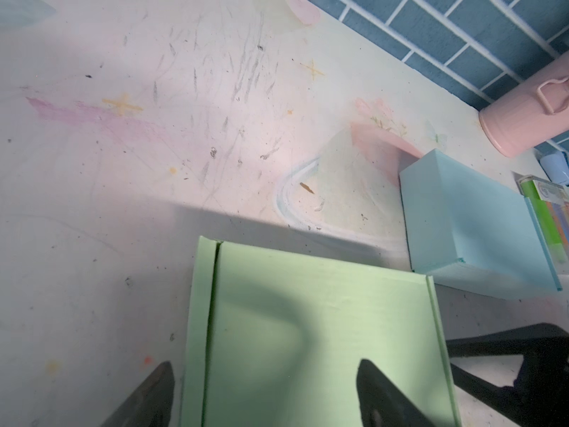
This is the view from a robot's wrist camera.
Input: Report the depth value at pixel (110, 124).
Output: About 15.4 cm.
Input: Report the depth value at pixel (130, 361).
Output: About 11.1 cm.
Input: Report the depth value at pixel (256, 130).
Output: About 21.1 cm.
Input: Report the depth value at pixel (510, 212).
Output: About 26.8 cm.
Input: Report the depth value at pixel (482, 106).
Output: About 49.9 cm.
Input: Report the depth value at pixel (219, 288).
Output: About 10.3 cm.
